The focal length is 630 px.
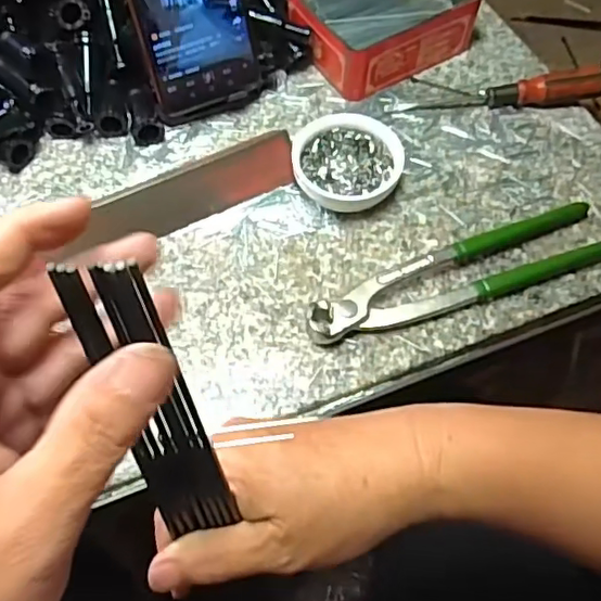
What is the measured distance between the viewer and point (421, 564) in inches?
19.18

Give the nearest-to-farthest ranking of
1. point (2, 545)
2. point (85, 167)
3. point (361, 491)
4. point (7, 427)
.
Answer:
point (2, 545) → point (7, 427) → point (361, 491) → point (85, 167)

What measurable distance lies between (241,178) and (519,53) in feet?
0.84

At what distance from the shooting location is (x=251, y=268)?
410 mm

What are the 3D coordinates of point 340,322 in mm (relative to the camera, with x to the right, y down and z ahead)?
(23, 13, 378)

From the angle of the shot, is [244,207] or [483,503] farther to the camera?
[244,207]

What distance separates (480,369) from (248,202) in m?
0.46

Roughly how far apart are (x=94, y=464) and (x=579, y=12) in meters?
0.59

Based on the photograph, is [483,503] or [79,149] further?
[79,149]

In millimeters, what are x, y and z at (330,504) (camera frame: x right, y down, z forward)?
(11, 80, 256)

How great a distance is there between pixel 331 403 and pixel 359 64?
246 mm

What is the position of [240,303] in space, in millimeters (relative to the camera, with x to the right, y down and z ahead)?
(-39, 1, 397)

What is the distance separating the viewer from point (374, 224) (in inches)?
16.86

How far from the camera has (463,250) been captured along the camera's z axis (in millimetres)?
404

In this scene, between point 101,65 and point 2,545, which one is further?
point 101,65

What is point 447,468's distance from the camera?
0.870 ft

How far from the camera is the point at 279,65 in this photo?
48.2 cm

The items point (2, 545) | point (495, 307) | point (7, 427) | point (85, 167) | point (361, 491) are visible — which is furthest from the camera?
point (85, 167)

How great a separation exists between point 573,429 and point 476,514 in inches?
2.09

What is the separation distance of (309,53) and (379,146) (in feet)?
0.36

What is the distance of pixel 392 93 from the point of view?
19.15 inches

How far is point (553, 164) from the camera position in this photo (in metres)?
0.46

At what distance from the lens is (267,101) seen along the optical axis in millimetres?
480
